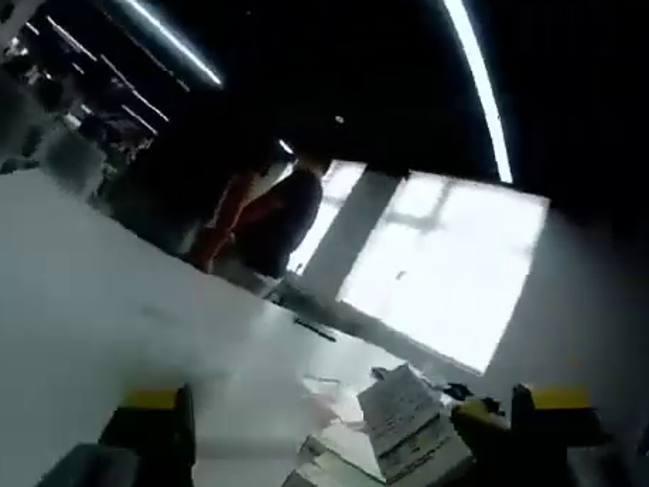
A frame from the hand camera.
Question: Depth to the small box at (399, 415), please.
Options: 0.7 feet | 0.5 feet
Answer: 0.7 feet

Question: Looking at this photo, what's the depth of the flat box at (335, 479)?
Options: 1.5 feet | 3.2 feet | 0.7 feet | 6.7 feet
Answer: 0.7 feet

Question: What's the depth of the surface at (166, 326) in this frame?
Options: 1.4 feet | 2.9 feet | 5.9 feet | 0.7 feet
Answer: 1.4 feet

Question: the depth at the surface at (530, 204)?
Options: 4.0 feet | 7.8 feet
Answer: 7.8 feet

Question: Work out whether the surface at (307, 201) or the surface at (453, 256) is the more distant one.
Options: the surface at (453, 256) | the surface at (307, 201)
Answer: the surface at (453, 256)

